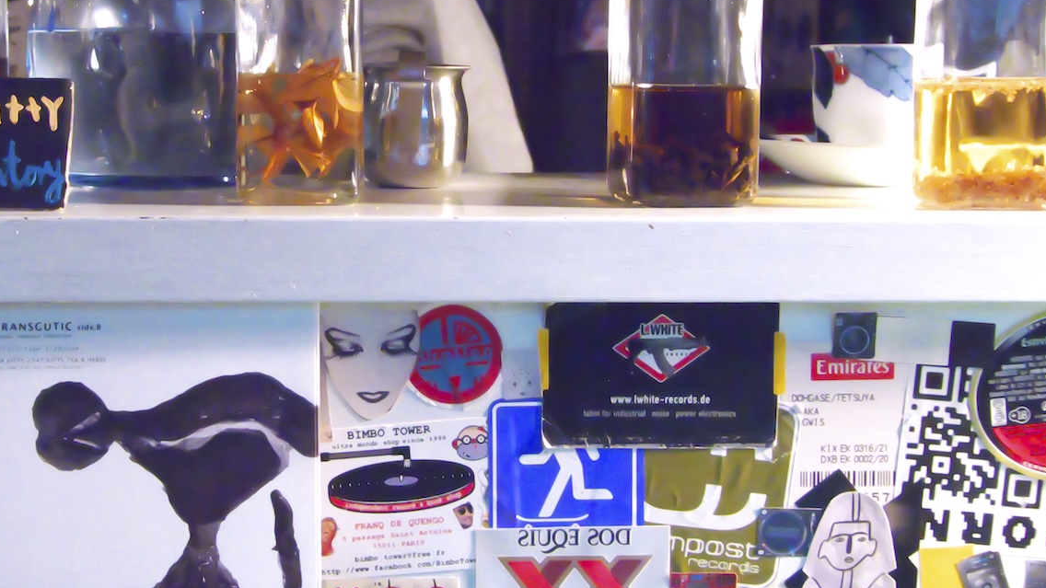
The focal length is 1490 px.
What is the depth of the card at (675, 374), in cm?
56.2
